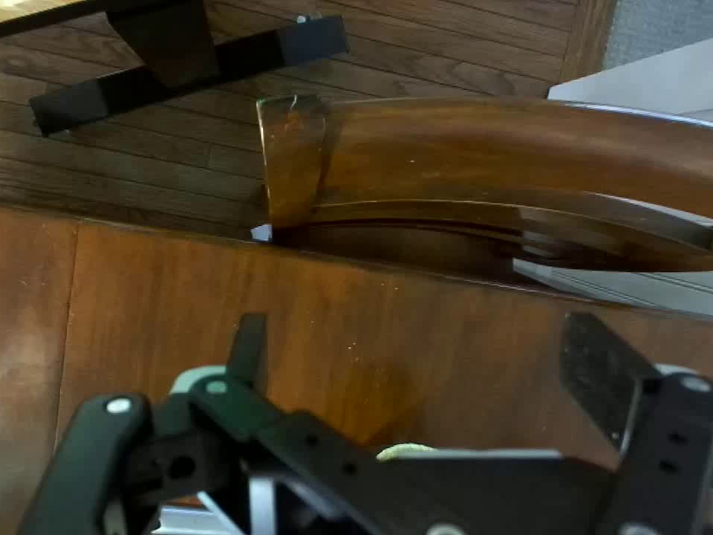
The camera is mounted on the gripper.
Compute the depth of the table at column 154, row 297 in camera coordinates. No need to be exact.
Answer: 0.46 m
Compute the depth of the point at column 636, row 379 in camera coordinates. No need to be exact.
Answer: 0.13 m
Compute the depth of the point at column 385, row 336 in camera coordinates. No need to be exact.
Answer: 0.50 m
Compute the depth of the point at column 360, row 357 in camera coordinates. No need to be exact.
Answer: 0.50 m
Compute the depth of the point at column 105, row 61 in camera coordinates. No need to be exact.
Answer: 1.15 m
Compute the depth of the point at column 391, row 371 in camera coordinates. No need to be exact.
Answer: 0.50 m
